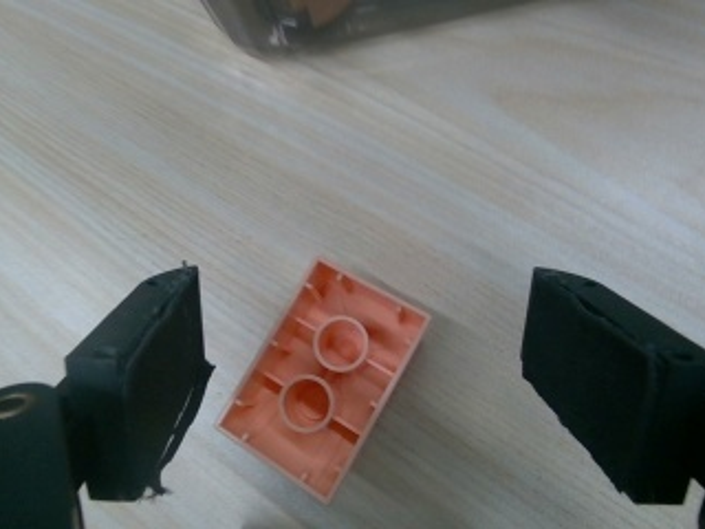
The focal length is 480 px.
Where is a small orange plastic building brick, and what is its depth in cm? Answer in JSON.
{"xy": [313, 391], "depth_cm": 11.5}
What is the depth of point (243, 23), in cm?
14.5
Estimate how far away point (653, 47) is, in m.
0.145
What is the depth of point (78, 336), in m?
0.150
